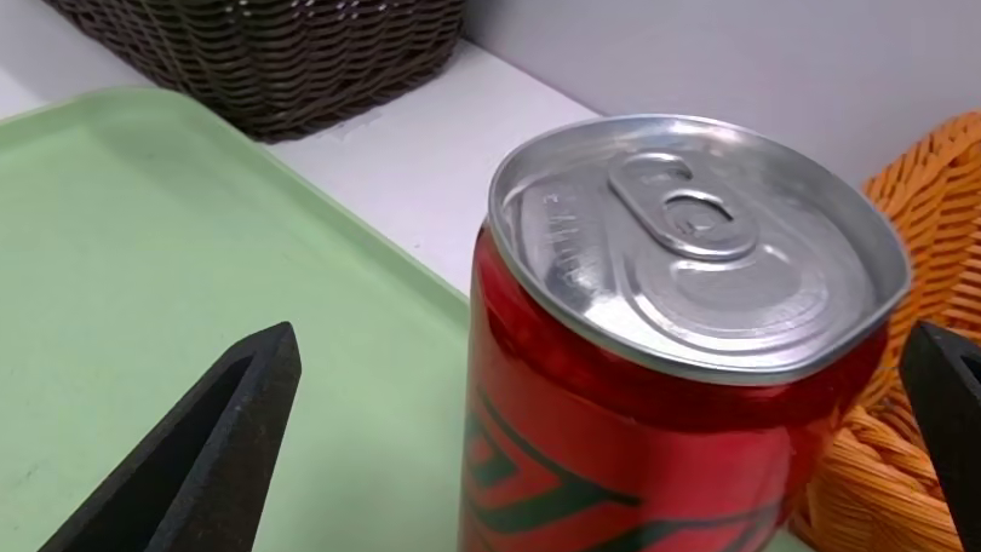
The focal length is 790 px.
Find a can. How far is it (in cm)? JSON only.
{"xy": [693, 269], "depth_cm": 9.8}
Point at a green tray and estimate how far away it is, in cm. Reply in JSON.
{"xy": [9, 281], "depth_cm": 28.1}
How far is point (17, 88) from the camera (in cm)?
36.5
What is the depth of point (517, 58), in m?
0.442
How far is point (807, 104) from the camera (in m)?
0.341
